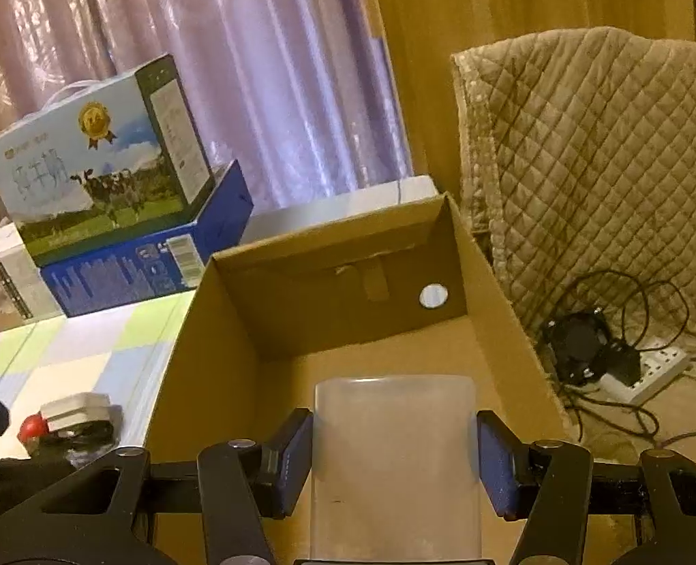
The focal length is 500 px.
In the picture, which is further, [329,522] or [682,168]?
[682,168]

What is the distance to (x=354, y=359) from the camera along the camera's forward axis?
1.503 ft

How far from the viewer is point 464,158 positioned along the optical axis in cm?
71.4

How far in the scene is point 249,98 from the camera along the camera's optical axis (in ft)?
4.885

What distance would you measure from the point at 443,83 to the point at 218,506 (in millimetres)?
694

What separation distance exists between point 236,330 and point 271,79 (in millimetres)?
1206

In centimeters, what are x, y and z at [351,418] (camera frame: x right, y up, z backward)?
(0.1, -3.3, -12.3)

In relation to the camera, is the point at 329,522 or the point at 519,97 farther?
the point at 519,97

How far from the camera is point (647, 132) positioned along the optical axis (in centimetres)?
62.5

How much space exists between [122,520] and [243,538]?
1.9 cm

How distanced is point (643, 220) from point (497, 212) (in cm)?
24.0

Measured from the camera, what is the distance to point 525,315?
765 millimetres

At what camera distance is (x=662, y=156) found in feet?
2.088

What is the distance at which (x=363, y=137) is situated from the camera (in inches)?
59.12

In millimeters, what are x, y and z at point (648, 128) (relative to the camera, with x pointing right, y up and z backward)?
(429, 228, -622)

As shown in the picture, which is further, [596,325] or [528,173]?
[596,325]

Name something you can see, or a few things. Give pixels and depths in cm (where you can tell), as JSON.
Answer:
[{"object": "clear plastic cup", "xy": [395, 461]}, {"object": "power strip", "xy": [660, 371], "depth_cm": 67.4}, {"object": "quilted cover", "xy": [585, 156], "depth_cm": 65.2}]

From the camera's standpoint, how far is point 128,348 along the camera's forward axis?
57.5 centimetres
